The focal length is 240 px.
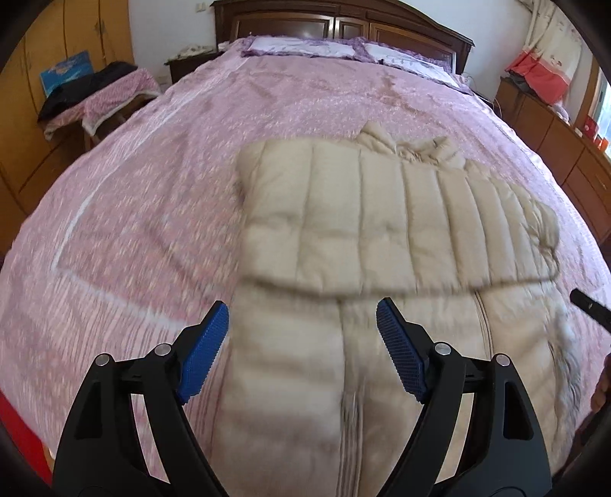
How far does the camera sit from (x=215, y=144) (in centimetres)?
31.8

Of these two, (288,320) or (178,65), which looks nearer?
(288,320)

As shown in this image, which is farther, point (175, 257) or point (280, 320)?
point (175, 257)

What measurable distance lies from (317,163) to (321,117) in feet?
0.829

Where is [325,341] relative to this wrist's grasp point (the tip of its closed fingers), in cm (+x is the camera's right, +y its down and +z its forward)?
(1.4, 2.7, 0.9)

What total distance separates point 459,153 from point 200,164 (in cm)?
38.3

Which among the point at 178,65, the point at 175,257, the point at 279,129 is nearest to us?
the point at 175,257

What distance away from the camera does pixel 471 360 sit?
64 millimetres

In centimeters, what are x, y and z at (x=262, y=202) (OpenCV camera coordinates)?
(-3.3, -3.5, 18.5)

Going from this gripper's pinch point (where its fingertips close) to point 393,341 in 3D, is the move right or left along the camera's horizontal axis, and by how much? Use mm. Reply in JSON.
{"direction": "right", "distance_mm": 38}

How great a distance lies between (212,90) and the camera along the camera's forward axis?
53.8 cm

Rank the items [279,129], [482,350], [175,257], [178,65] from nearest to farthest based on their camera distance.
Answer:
[482,350] → [175,257] → [279,129] → [178,65]

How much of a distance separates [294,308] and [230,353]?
0.052m

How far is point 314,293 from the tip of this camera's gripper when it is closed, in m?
0.027

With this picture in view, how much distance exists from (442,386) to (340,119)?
443 mm

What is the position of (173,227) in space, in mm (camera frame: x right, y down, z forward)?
(-136, -19, 216)

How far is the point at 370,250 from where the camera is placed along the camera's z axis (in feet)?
0.588

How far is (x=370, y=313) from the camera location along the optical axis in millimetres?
153

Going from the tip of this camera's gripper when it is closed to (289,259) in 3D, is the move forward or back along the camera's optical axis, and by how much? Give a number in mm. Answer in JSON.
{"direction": "forward", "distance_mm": 36}

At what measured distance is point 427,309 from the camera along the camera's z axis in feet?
0.516

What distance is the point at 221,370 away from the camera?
13.6 centimetres

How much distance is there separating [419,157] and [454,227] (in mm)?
149

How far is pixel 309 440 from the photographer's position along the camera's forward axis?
0.329 ft

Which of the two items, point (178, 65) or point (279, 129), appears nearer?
point (279, 129)

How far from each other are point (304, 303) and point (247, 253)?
0.052 metres

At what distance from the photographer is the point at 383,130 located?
0.298 m

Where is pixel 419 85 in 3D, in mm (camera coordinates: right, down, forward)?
(513, -710, 756)
